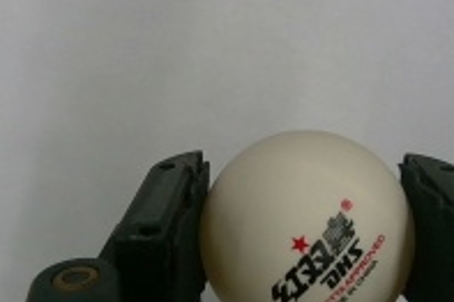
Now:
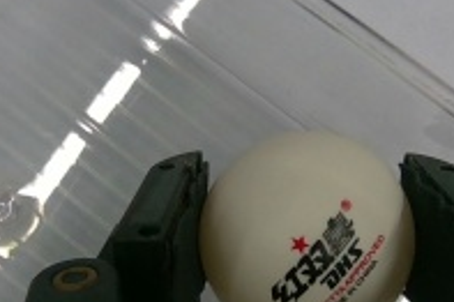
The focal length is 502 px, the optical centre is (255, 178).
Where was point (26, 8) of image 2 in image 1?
out of view
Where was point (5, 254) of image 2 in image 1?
out of view
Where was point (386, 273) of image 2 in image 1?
on the gripper
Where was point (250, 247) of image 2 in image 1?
moved
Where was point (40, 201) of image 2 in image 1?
out of view
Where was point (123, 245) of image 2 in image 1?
on the gripper
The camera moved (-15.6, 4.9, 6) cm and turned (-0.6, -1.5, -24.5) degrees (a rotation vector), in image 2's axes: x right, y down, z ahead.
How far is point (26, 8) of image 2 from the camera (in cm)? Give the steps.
Same point in image 1: out of view, so can't triangulate
Estimated depth ≈ 15.8 cm
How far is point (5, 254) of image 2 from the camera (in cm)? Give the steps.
Same point in image 1: out of view, so can't triangulate
Estimated depth ≈ 15.5 cm
